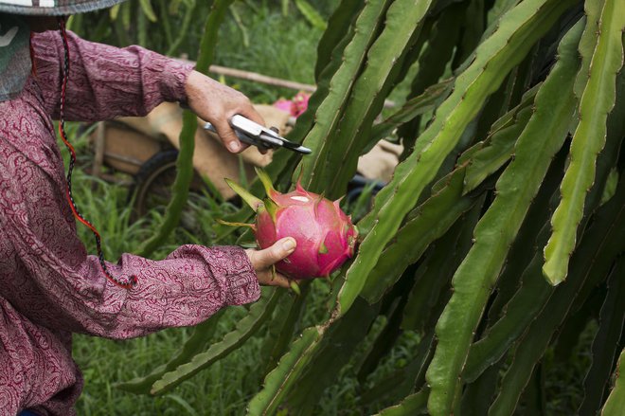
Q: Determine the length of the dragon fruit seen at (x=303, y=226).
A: 0.19 metres
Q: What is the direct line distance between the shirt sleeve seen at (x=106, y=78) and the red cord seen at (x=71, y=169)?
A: 0.22 metres
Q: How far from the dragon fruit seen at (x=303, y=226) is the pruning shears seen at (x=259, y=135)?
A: 0.20 metres
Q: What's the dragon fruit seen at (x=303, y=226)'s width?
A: 0.11 metres
